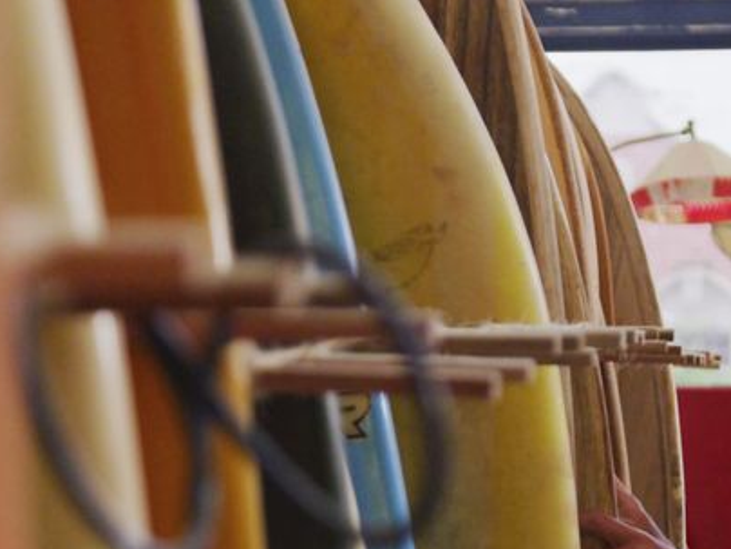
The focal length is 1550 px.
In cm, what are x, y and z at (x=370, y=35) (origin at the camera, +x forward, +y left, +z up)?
(88, 0, 13)

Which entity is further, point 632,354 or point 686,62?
point 686,62

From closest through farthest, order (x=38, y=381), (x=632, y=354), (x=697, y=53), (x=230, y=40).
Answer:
(x=38, y=381)
(x=230, y=40)
(x=632, y=354)
(x=697, y=53)

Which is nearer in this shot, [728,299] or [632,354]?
[632,354]

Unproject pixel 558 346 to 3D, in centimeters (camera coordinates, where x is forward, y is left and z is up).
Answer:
(54, -7, -3)

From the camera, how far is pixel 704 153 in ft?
14.8

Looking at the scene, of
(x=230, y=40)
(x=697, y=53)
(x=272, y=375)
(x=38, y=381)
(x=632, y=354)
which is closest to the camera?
(x=38, y=381)

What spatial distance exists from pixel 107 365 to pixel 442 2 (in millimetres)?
865

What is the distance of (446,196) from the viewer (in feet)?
2.87

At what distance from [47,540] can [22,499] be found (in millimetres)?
19

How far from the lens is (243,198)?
2.01 feet

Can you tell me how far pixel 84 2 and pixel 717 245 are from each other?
183 inches

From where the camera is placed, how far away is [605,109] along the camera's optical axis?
533 centimetres

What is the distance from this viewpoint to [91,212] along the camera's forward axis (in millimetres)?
350

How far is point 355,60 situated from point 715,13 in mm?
4437

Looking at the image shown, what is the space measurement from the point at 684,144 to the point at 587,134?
2.77 meters

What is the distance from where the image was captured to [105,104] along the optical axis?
501mm

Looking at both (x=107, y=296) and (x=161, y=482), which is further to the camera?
(x=161, y=482)

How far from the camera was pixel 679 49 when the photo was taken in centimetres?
520

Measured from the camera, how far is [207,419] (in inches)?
11.4

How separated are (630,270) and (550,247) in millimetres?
728

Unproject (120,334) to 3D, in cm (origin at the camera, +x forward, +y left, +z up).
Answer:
(43, 7, -2)

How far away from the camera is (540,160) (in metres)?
1.13
